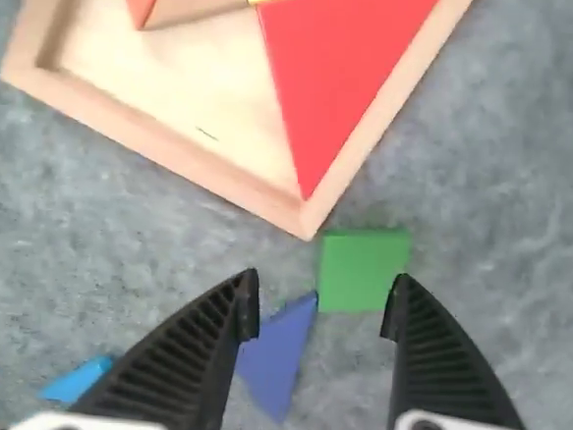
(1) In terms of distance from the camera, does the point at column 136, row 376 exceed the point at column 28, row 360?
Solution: No
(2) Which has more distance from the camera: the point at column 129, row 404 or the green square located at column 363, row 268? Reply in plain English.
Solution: When the green square located at column 363, row 268 and the point at column 129, row 404 are compared by camera distance, the farther is the green square located at column 363, row 268.
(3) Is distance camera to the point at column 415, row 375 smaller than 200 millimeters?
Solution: Yes
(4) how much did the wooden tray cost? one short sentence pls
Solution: The photo doesn't show what the tray cost.
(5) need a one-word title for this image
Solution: Tangram
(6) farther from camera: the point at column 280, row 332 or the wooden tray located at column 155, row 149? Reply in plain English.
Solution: Depth comparison of the point at column 280, row 332 and the wooden tray located at column 155, row 149: the farther is the point at column 280, row 332.
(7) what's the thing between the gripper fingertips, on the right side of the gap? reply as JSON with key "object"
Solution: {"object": "green square block"}
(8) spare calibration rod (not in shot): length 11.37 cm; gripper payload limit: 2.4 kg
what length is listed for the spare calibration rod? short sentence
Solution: The spare calibration rod is listed as 11.37 cm long.
